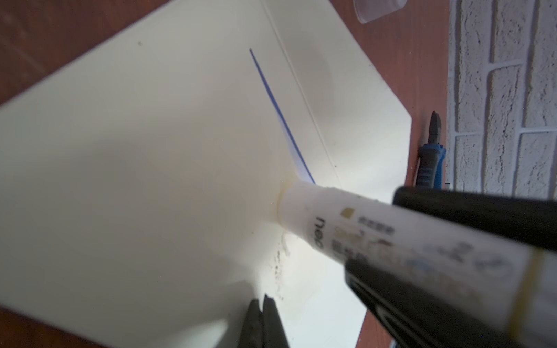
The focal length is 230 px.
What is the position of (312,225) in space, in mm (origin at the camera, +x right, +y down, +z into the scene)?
(12, 18, 86)

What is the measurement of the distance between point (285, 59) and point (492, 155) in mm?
579

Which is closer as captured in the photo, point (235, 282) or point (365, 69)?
point (235, 282)

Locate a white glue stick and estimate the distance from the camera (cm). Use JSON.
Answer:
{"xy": [367, 234], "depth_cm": 7.2}

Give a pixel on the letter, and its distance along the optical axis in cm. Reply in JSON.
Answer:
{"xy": [274, 105], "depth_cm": 9.8}

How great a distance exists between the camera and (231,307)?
8.6 centimetres

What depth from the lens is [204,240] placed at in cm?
7.6

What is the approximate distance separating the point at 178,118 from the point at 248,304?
7.1 centimetres

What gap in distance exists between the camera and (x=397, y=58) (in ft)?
0.748

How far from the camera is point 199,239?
7.4 cm

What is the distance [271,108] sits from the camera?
97 millimetres

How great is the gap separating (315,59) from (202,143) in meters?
0.076

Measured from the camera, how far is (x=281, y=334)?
7.3 centimetres

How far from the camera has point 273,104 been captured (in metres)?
0.097

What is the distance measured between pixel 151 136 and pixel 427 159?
31.9cm

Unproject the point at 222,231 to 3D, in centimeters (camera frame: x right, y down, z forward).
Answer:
(-2.0, 1.9, 8.1)

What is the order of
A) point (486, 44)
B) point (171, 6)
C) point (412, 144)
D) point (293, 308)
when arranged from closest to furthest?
point (171, 6), point (293, 308), point (412, 144), point (486, 44)

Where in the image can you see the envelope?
(117, 176)

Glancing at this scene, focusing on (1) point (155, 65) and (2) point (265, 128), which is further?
(2) point (265, 128)

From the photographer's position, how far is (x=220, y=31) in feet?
0.252
